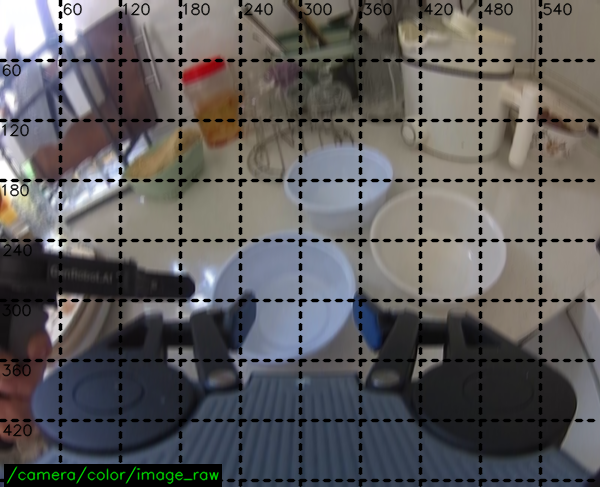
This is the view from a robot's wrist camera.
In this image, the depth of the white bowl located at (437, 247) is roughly 247 millimetres.
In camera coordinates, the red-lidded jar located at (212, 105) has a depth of 472 millimetres.
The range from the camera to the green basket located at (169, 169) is 367 millimetres.
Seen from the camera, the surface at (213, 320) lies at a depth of 85 millimetres.
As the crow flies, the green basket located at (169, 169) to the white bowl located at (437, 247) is 363 millimetres.
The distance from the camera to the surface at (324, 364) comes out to 202 millimetres.
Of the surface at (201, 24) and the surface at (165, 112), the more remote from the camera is the surface at (165, 112).
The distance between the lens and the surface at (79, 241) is 404 millimetres.
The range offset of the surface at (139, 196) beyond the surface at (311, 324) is 238 millimetres.
